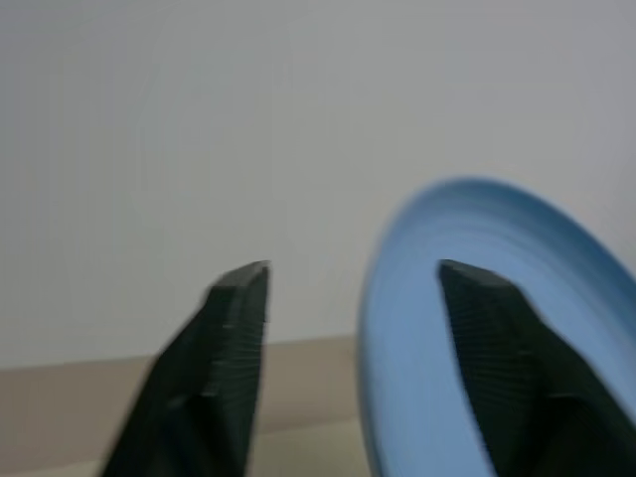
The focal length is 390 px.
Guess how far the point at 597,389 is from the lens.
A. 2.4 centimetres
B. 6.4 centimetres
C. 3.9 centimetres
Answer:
B.
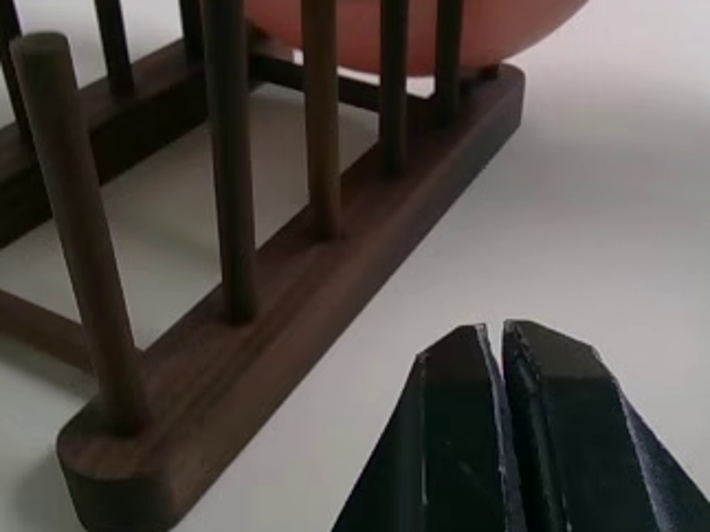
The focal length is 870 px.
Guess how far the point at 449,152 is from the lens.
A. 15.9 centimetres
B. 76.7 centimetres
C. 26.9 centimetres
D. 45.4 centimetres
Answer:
C.
